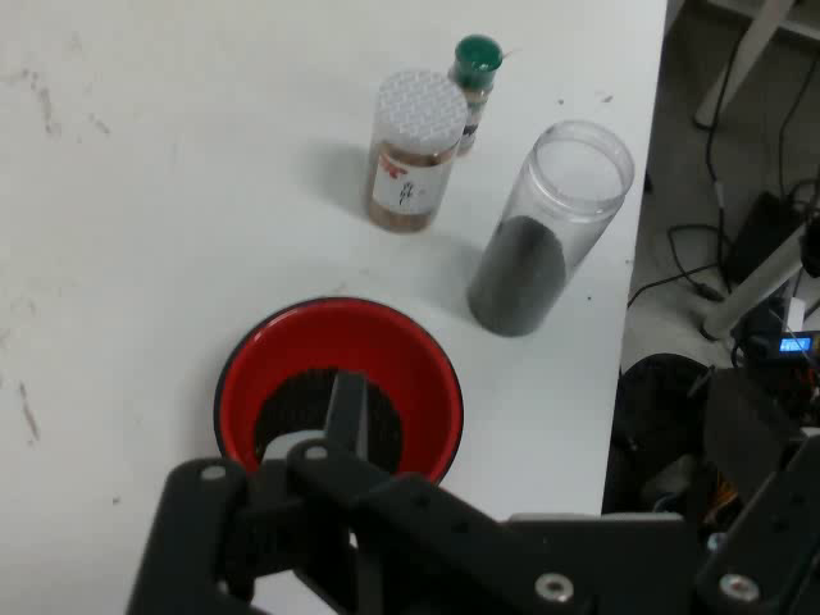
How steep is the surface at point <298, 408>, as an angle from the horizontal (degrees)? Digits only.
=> 1
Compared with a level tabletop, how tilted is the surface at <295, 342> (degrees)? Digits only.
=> 71
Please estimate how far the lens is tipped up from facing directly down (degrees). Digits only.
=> 29
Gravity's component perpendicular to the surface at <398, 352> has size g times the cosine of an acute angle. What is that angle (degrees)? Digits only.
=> 70
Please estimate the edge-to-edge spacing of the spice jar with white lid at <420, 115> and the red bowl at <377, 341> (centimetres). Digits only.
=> 9.6
